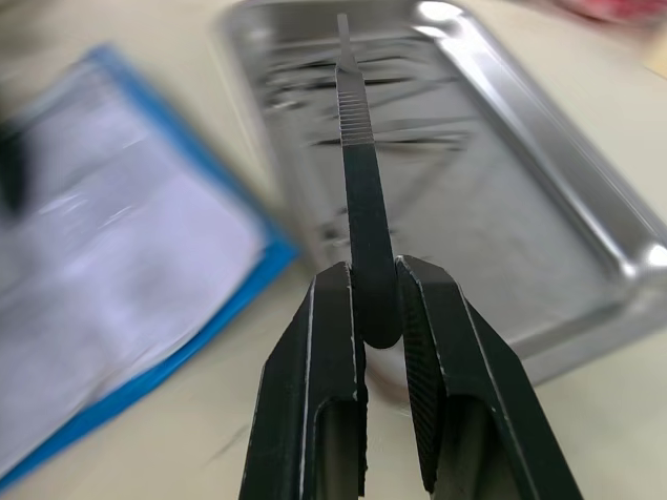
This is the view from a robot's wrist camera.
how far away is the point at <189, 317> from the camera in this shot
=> Around 17.9 cm.
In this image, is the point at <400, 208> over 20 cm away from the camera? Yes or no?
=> Yes.
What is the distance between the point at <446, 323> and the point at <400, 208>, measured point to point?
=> Around 19.0 cm.
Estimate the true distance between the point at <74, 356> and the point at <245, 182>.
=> Around 12.3 cm.
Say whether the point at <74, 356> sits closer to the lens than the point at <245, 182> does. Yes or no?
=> Yes.
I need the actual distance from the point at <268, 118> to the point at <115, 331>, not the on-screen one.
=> Around 16.3 cm.
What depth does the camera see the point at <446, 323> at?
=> Around 6.9 cm.
